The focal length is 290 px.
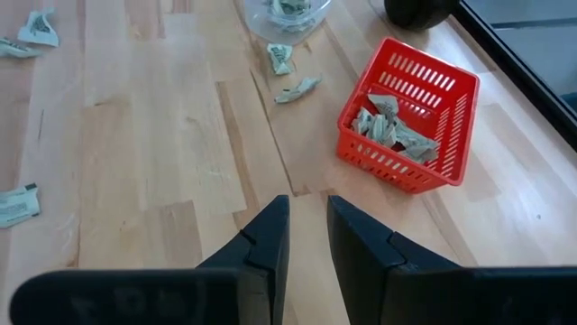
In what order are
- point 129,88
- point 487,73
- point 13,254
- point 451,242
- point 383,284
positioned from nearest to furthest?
point 383,284 → point 13,254 → point 451,242 → point 129,88 → point 487,73

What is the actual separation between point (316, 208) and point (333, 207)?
16.8cm

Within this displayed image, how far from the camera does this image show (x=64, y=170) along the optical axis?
253 millimetres

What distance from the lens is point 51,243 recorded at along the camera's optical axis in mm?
223

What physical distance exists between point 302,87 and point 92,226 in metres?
0.239

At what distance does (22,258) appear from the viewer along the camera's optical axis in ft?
0.704

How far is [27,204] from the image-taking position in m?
0.230

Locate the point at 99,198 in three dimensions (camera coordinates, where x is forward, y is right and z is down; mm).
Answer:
(245, -157, 32)

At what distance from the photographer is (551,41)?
2.120m

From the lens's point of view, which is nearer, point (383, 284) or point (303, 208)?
point (383, 284)

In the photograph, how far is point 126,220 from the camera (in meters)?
0.239

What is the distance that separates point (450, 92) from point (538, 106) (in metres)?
0.158

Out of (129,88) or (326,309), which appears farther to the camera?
(129,88)

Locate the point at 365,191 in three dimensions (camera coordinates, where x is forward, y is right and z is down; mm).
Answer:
(285, 76, 30)

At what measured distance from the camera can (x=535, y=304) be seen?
0.037m

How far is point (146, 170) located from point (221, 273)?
257 mm

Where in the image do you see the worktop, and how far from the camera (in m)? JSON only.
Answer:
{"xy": [154, 135], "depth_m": 0.283}

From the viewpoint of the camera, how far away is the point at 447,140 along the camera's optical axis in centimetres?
29.5
